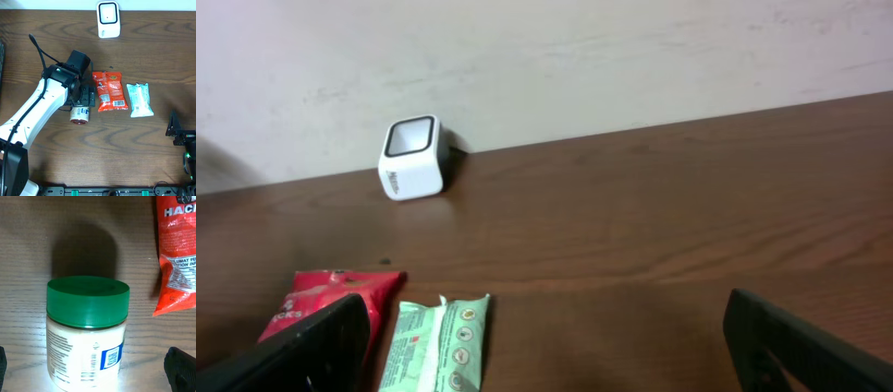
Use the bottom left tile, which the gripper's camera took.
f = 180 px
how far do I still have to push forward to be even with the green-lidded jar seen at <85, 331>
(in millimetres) The approach-axis offset between the TCP and the green-lidded jar seen at <85, 331> is 24mm.
